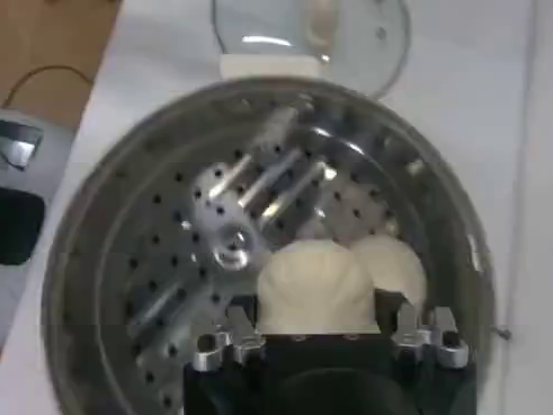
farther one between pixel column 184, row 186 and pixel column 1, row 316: pixel column 1, row 316
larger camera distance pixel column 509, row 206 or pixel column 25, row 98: pixel column 25, row 98
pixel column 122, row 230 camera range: 284 mm
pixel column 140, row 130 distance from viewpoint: 263 mm
